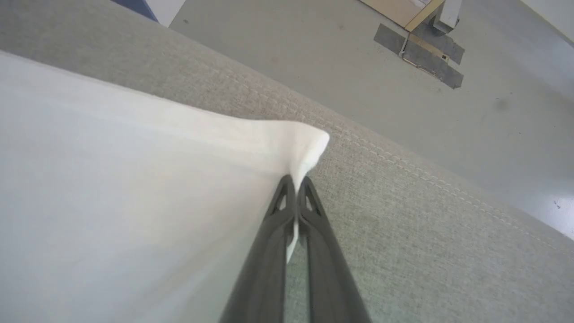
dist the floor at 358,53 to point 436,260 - 504 mm
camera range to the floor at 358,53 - 513 mm
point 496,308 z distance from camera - 123 mm
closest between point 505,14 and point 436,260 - point 436,260
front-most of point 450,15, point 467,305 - point 467,305
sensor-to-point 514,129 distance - 567 mm
